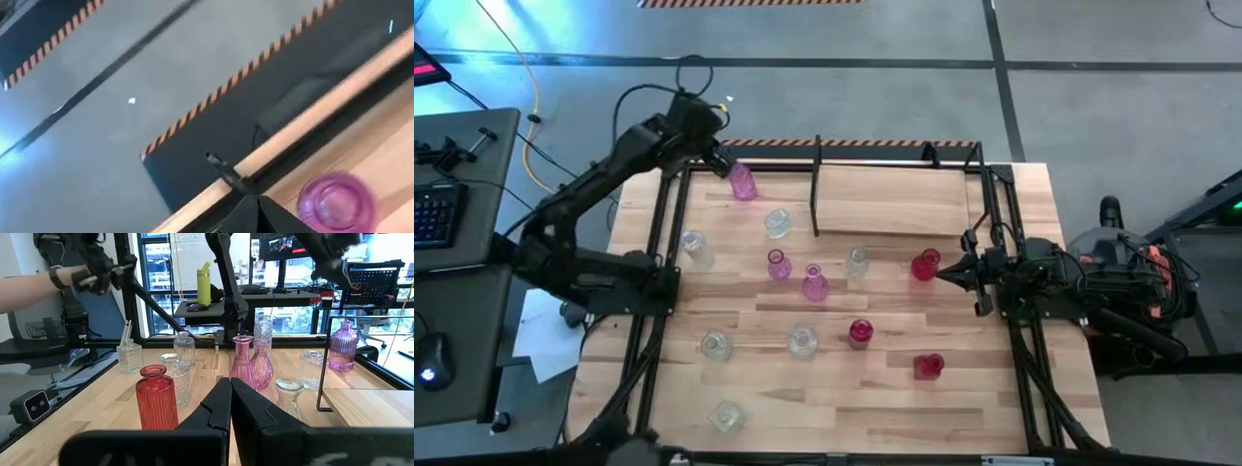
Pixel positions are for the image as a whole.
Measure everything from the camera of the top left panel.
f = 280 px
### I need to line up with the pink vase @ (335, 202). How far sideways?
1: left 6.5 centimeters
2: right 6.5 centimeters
2

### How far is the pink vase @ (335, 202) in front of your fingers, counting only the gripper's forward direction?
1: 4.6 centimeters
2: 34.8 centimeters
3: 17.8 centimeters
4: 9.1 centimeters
4

